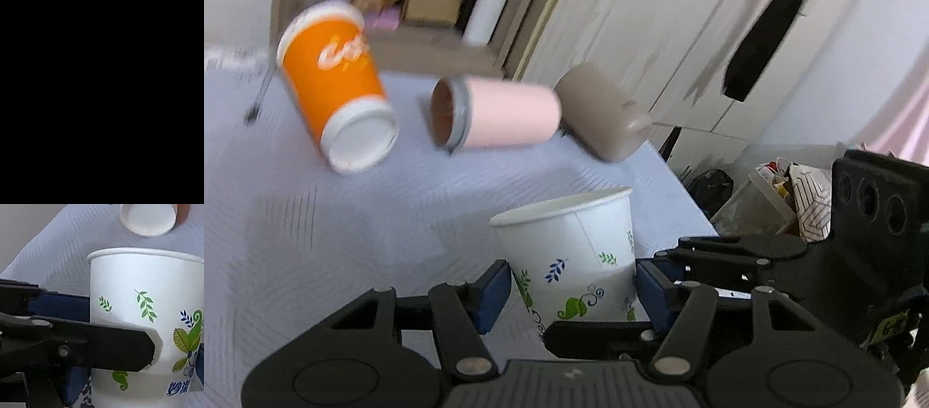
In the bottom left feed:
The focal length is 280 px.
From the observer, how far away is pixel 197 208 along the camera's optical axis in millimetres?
303

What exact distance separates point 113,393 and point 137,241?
21.8 cm

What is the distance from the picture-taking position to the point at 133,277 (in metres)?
0.109

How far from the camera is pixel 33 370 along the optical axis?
95 mm

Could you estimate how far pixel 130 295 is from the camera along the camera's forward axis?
0.111 metres

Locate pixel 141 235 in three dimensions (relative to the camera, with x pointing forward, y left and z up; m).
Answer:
(0.317, -0.044, 0.080)

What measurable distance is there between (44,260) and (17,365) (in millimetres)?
309

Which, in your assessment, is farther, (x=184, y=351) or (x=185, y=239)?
(x=185, y=239)

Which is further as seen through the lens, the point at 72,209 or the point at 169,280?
the point at 72,209

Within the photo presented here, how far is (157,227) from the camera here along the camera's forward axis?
29.6 cm

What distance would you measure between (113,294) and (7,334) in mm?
44

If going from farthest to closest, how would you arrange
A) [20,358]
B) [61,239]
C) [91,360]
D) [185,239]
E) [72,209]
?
[72,209] → [61,239] → [185,239] → [91,360] → [20,358]

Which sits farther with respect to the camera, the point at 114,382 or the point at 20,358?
the point at 114,382

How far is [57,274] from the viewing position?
1.114 ft

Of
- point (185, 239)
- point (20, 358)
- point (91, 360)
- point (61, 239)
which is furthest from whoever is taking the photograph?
point (61, 239)

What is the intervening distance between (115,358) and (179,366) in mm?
32

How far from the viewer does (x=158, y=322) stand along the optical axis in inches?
4.41

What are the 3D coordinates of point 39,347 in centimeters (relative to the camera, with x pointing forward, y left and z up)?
(9.7, 2.2, -1.4)

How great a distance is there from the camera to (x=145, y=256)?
0.346 ft

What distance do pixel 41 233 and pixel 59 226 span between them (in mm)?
36

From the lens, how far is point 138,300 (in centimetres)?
11.0

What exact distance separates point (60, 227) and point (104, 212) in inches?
2.97

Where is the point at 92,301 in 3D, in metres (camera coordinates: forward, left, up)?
(0.133, 0.005, 0.002)
